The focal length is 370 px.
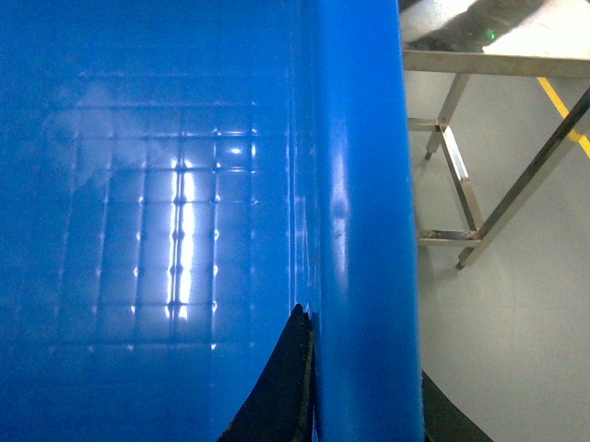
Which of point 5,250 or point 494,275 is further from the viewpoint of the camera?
point 494,275

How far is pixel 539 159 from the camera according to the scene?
886 millimetres

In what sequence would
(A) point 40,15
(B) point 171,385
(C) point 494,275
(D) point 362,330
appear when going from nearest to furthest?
1. (D) point 362,330
2. (B) point 171,385
3. (A) point 40,15
4. (C) point 494,275

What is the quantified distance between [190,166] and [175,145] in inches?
0.64

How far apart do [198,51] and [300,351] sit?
234mm

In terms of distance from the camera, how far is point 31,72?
0.795 feet

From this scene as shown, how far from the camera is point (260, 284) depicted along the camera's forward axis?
213 mm

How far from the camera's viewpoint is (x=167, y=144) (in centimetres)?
22.3

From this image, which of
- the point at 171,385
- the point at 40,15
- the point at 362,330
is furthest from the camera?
the point at 40,15

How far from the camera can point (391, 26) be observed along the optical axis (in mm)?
70

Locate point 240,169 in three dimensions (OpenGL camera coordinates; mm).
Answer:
(-37, 36, -223)

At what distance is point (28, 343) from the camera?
209mm

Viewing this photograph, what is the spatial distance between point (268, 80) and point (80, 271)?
0.165 meters

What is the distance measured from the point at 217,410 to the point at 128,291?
0.083 metres

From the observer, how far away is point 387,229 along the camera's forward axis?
0.064m

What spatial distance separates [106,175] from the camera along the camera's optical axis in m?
0.220

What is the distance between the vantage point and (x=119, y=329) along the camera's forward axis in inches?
8.06

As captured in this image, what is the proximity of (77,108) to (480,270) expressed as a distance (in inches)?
51.30

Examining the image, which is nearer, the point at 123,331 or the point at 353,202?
the point at 353,202

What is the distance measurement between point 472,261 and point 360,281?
1.314 meters

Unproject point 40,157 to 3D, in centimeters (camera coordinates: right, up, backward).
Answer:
(-16.3, 4.5, -22.8)

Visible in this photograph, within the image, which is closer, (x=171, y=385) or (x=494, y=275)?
(x=171, y=385)

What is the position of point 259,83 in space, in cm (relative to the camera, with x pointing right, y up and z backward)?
(-2.8, 9.5, -23.9)
